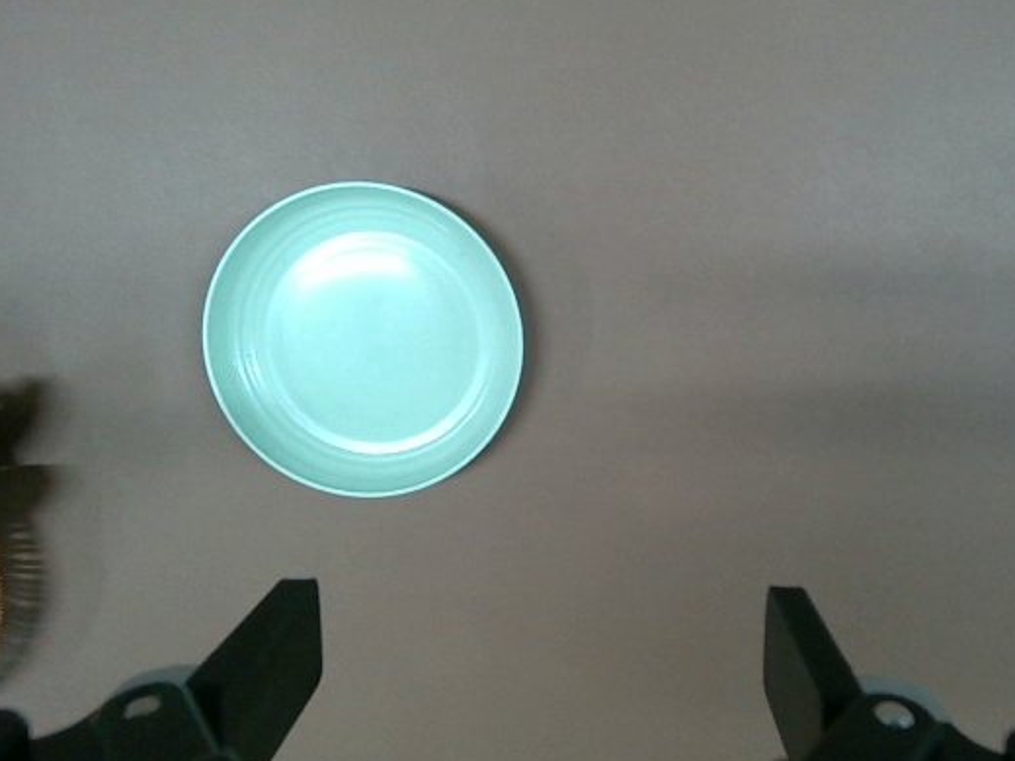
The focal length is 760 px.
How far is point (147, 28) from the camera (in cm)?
46.4
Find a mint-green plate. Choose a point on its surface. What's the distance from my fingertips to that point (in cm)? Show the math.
Where the fingertips would meet: pixel (544, 627), depth ≈ 16.4 cm
Mint-green plate: pixel (365, 344), depth ≈ 49.1 cm
Ahead = object depth − fingertip depth = 49.1 − 16.4 = 32.7 cm
Right of the fingertips ≈ -13.6 cm
Down from the fingertips ≈ -6.1 cm
Straight-line distance = √(ahead² + right² + down²) = √(32.7² + (-13.6)² + (-6.1)²) = 35.9 cm
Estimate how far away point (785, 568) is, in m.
0.53
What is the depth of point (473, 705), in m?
0.54
